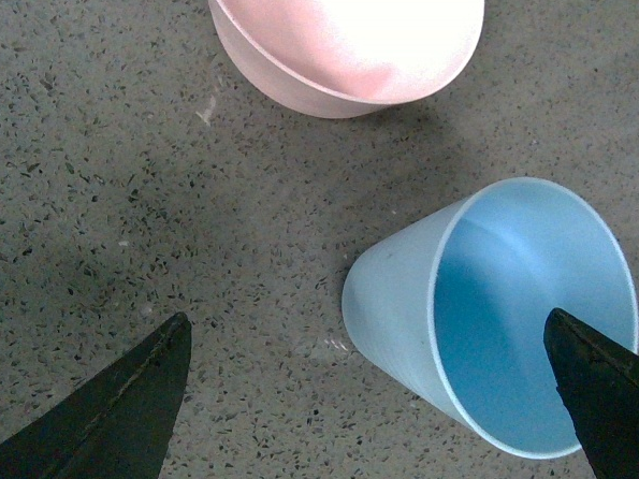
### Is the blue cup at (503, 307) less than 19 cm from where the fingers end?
yes

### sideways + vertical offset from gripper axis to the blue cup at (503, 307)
right: 5.7 cm; down: 3.7 cm

